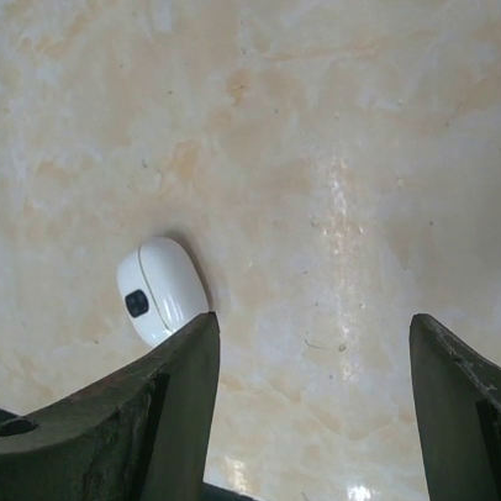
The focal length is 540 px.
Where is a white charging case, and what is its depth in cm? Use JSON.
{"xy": [161, 284], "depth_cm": 25.1}
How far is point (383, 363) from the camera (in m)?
0.225
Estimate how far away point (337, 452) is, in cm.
24.6
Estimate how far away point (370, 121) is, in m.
0.206
